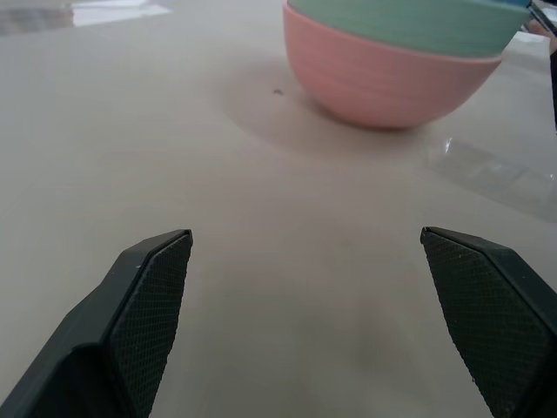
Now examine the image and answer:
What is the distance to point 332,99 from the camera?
200mm

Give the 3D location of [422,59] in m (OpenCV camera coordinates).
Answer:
(0.068, -0.072, 0.162)

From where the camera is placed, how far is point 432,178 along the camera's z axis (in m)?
0.190

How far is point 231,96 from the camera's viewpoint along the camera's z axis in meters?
0.228

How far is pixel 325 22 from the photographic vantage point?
0.548 feet

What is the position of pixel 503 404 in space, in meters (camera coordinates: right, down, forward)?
(0.045, 0.038, 0.067)

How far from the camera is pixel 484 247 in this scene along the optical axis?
0.077 meters

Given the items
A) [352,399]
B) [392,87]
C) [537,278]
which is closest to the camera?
[537,278]

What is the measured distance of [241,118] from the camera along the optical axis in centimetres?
20.8

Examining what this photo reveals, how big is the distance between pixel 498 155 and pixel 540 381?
0.643ft

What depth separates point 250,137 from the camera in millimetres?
195

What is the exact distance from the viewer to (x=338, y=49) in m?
0.172

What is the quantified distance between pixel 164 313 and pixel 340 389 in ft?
0.173

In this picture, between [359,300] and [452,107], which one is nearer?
[359,300]

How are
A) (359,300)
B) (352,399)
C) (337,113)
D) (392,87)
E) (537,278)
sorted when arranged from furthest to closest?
1. (337,113)
2. (392,87)
3. (359,300)
4. (352,399)
5. (537,278)

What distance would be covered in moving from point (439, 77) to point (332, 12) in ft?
0.202

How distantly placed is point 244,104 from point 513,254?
0.184m

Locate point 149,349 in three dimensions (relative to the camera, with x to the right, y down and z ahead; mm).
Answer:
(-26, 28, 69)

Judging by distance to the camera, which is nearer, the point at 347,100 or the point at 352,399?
the point at 352,399

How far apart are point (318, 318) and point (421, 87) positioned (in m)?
0.131

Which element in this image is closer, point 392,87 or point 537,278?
point 537,278

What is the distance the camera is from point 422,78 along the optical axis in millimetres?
170

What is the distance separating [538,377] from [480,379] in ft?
0.056
